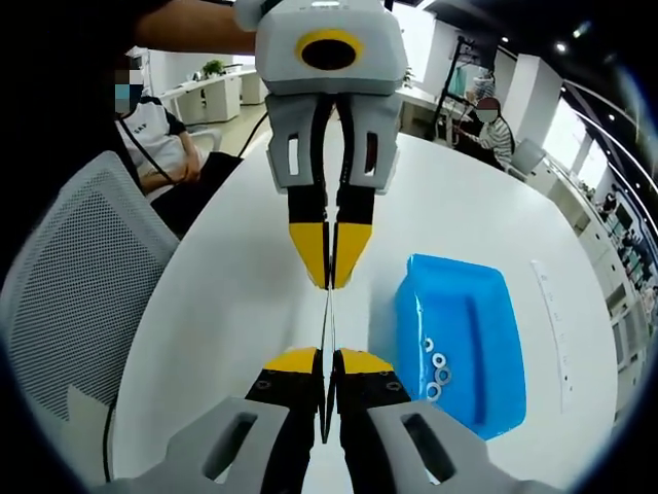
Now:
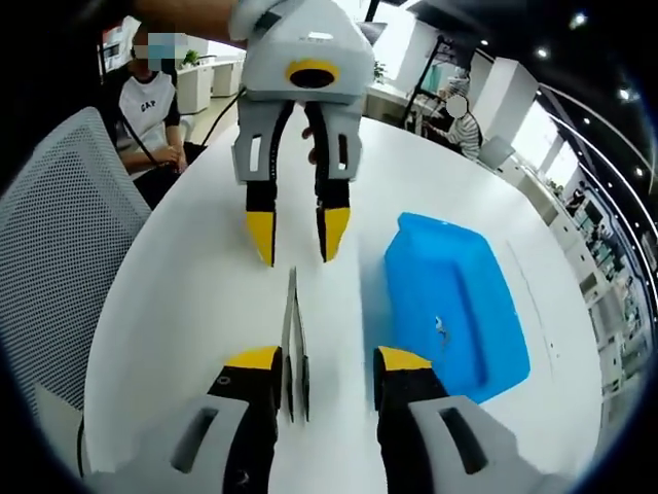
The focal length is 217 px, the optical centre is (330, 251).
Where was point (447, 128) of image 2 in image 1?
[478, 132]
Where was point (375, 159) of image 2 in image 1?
[399, 180]
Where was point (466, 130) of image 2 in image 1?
[498, 135]
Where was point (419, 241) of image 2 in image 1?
[430, 282]
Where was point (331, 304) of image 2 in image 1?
[339, 341]
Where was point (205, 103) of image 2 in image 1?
[235, 111]
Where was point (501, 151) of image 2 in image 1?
[533, 155]
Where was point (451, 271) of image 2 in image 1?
[465, 305]
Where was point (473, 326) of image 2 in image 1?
[479, 363]
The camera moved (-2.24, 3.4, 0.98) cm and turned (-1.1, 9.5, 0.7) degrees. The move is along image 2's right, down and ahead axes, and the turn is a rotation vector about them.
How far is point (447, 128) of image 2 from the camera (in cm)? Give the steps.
Match in image 1: (478, 132)
Lens distortion: too large to triangulate
Depth: about 171.3 cm
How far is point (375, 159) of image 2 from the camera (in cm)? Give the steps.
Match in image 1: (399, 180)
Lens distortion: too large to triangulate
Depth: about 37.5 cm
